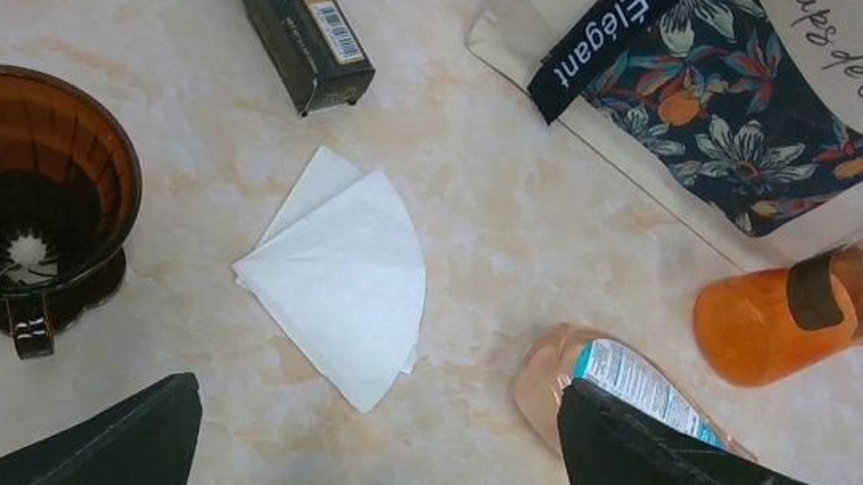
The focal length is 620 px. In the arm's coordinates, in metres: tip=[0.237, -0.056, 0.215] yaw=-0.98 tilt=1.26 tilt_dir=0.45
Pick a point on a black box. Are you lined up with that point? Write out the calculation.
Black box: at (311, 43)
Where the gripper would land if it went straight down: (229, 478)
Gap right in the picture ≈ 0.020 m
Gap up in the picture ≈ 0.256 m
Picture right, in the arm's axes = (cos(yaw), sin(yaw)) = (cos(-0.98), sin(-0.98)) = (0.557, -0.830)
Picture up, in the arm's axes = (-sin(yaw), cos(yaw)) = (0.830, 0.557)
Move = gap right × picture right + gap up × picture up = 0.020 × (0.557, -0.830) + 0.256 × (0.830, 0.557) = (0.224, 0.126) m
New position = tip + move = (0.237, -0.056) + (0.224, 0.126) = (0.461, 0.070) m
Distance to move = √(0.224² + 0.126²) = 0.257 m
Lined up (within 0.02 m)? 0.257 ≥ 0.02, so no
